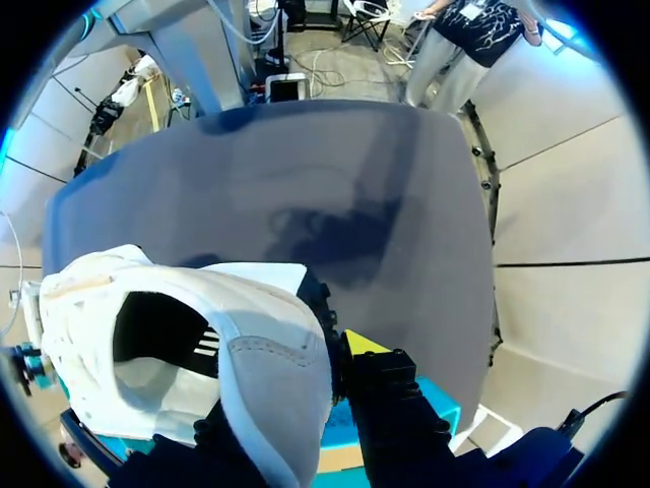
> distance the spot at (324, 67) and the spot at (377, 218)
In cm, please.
163.3 cm
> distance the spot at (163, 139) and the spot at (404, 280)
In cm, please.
63.9 cm
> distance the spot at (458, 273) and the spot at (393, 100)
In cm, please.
150.0 cm
